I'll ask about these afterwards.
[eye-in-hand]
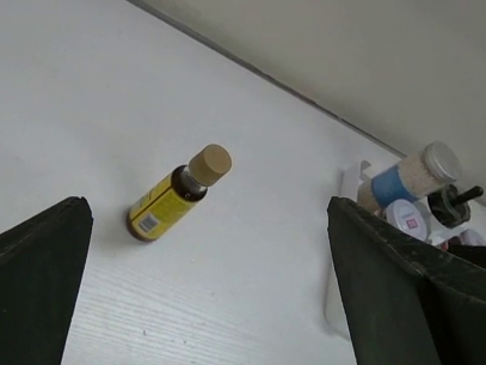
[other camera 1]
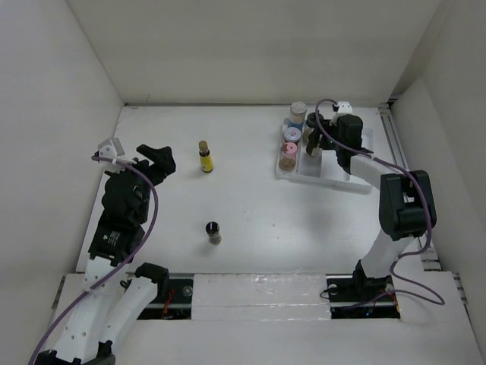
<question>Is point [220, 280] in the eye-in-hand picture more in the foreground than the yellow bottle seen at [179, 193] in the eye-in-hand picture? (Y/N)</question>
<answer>N</answer>
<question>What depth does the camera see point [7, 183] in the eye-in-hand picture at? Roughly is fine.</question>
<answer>around 43 centimetres</answer>
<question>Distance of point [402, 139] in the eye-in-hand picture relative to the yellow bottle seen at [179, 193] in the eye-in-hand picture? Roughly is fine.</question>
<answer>around 57 centimetres</answer>
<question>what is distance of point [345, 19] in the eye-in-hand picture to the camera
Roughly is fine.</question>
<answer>around 65 centimetres</answer>
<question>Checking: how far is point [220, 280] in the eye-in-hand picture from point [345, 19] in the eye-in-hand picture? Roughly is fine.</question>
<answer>around 40 centimetres</answer>
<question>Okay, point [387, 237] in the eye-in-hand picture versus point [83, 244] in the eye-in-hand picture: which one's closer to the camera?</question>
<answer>point [387, 237] in the eye-in-hand picture</answer>
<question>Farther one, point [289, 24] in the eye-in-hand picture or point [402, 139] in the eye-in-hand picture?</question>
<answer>point [402, 139] in the eye-in-hand picture</answer>
